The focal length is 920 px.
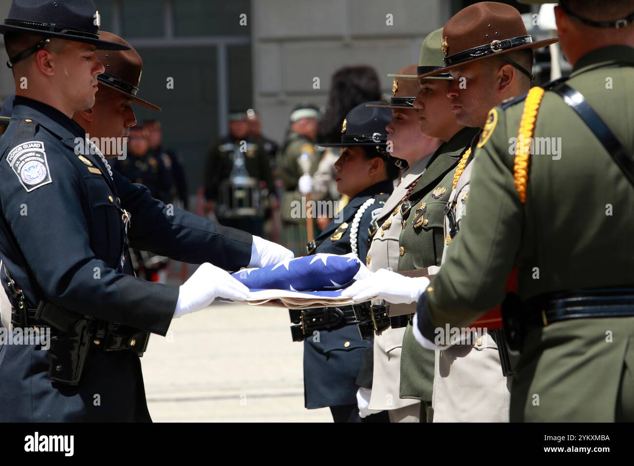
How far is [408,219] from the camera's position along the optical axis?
3490 millimetres

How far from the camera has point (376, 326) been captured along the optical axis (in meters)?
3.86

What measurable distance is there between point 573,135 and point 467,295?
440 millimetres

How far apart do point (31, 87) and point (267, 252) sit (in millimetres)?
1118

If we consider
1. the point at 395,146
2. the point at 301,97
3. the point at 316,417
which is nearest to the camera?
the point at 395,146

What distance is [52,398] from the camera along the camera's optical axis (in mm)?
2742

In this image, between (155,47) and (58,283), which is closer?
(58,283)

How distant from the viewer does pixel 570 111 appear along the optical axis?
213 centimetres

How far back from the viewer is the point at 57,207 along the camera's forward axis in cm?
265

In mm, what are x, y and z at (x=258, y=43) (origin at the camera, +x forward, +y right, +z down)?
(13898, -879, -2858)

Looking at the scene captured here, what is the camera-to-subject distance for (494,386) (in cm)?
291

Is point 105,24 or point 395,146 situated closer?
point 395,146

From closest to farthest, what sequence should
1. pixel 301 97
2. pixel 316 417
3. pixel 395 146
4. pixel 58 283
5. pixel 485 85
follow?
pixel 58 283 < pixel 485 85 < pixel 395 146 < pixel 316 417 < pixel 301 97

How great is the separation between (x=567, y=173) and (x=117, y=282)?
1314 millimetres

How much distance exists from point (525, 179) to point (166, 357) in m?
6.52

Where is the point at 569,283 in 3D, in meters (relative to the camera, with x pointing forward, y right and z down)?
(2.15, 0.59, 0.12)

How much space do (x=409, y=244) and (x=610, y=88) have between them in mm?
1377

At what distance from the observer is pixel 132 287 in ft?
8.84

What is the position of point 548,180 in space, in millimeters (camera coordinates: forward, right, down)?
(2117, 533, -122)

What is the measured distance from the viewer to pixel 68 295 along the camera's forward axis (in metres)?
2.61

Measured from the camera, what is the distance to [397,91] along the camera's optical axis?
4.15 metres

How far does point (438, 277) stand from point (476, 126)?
116 centimetres

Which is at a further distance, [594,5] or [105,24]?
[105,24]
